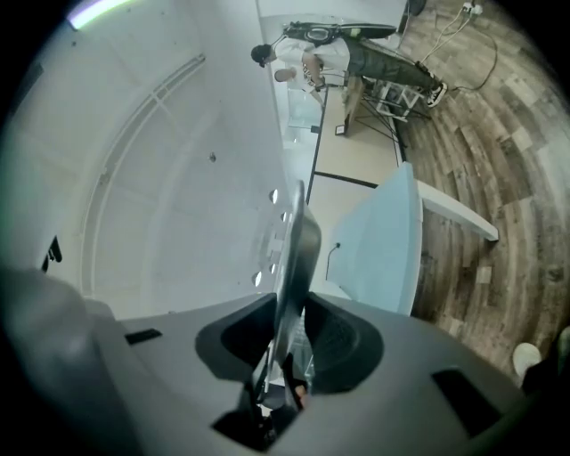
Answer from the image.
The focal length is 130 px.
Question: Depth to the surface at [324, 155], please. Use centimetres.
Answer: 121.9 centimetres.

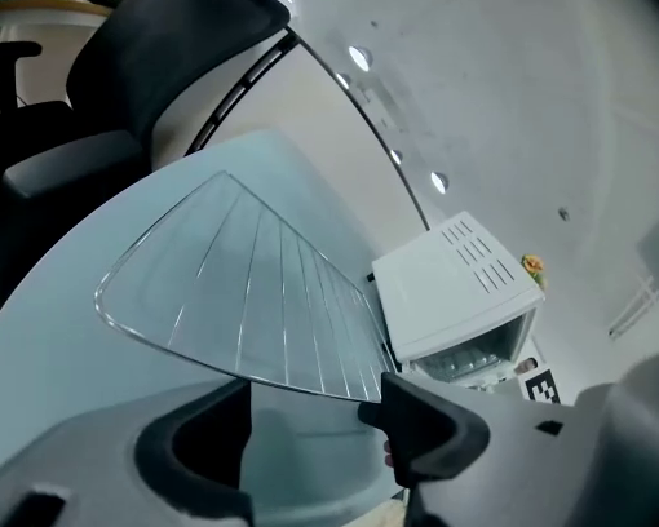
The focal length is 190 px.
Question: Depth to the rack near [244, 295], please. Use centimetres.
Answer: 14.5 centimetres.

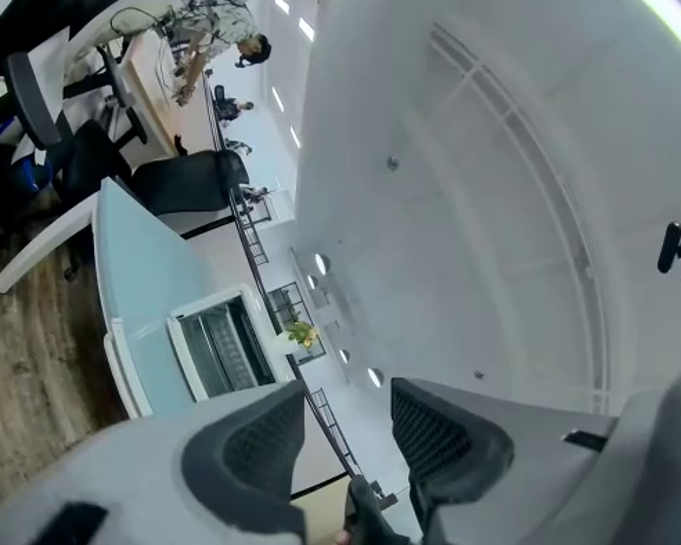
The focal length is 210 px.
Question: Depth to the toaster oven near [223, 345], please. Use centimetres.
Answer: 72.9 centimetres.

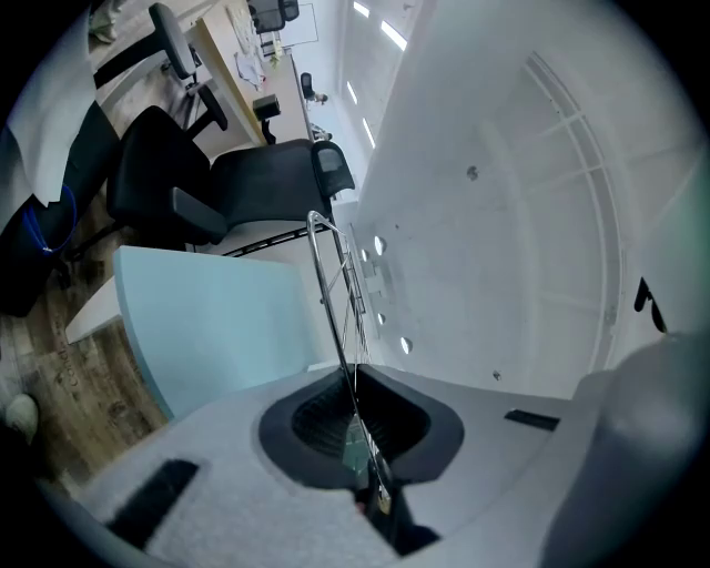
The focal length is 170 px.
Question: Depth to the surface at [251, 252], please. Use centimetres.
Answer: 87.6 centimetres.

